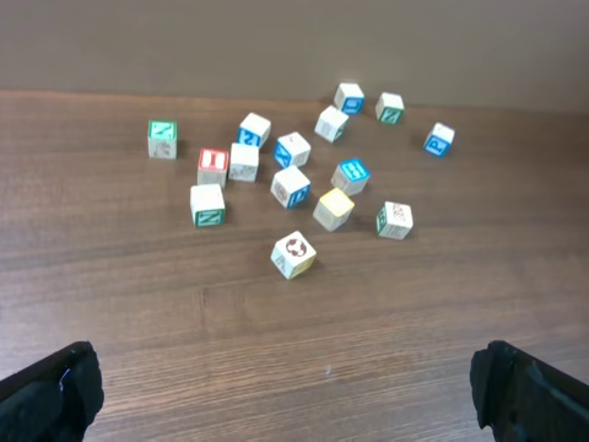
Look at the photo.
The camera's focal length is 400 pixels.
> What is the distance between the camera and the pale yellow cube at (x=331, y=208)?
427 mm
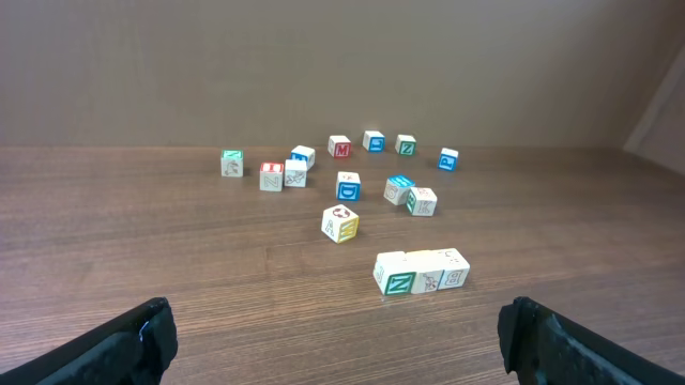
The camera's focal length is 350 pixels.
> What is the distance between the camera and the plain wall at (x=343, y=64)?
591 mm
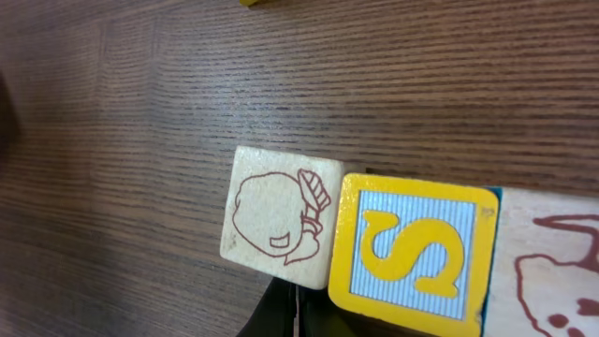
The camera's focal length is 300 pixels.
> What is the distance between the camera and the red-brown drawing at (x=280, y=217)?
73 mm
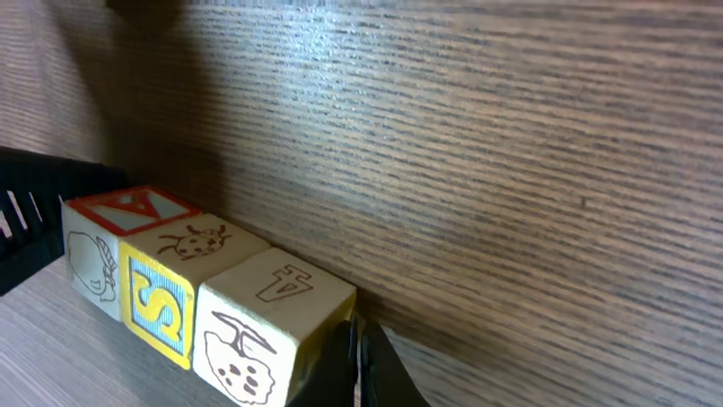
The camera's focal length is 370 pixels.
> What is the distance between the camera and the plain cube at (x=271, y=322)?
82 mm
